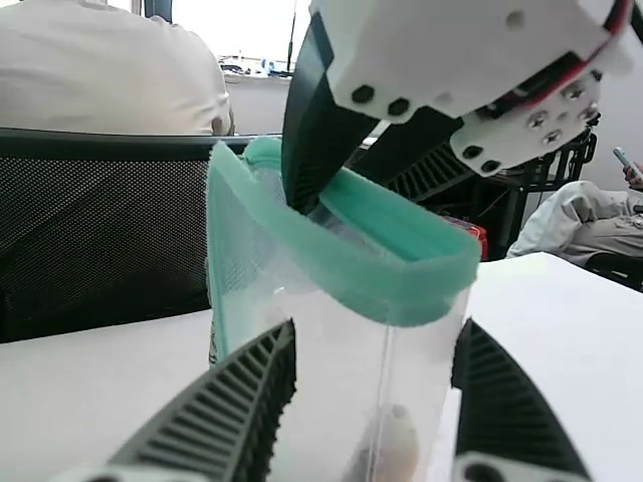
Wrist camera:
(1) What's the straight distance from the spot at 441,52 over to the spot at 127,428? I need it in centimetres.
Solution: About 33.4 cm.
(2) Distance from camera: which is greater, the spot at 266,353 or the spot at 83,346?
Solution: The spot at 83,346.
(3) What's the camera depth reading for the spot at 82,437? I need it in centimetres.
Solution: About 32.4 cm.
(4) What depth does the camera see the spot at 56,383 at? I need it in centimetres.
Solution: About 38.2 cm.
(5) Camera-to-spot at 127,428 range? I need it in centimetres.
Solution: About 33.1 cm.
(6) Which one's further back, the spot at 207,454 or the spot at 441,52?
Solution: The spot at 441,52.
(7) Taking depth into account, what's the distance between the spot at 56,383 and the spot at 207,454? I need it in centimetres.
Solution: About 36.9 cm.
